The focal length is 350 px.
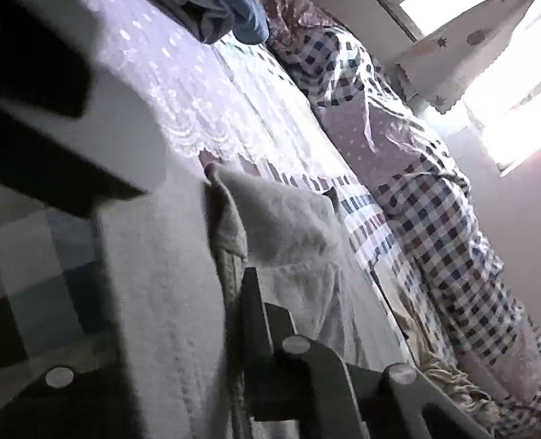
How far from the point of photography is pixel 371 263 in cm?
50.3

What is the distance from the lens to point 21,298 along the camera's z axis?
94 millimetres

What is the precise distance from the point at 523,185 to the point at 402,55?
2.432 ft

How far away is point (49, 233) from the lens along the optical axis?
4.22 inches

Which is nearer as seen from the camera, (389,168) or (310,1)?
(389,168)

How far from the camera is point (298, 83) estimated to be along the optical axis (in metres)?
0.836

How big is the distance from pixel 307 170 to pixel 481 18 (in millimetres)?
1253

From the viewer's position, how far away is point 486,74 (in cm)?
121.9

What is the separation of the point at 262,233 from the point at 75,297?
0.089 meters

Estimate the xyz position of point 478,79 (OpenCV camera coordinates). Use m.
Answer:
(0.858, -0.532, 1.130)

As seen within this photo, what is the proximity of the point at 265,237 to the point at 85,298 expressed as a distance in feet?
0.287

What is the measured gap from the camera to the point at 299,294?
17.6 centimetres

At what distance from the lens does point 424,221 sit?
0.831m

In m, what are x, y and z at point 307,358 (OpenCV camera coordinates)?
(0.009, 0.032, 0.075)

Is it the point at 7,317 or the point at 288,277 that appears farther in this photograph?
the point at 288,277

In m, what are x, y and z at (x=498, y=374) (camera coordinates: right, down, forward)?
(0.702, 0.480, 0.807)

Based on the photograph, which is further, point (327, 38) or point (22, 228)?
point (327, 38)

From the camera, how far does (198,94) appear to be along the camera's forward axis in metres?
0.228

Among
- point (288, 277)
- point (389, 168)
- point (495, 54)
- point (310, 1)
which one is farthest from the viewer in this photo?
point (495, 54)

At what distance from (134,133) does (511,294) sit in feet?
3.929

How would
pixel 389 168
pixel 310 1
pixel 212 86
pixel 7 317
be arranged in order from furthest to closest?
pixel 310 1 → pixel 389 168 → pixel 212 86 → pixel 7 317

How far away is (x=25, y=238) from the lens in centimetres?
10.1

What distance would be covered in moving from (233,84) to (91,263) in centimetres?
34.4
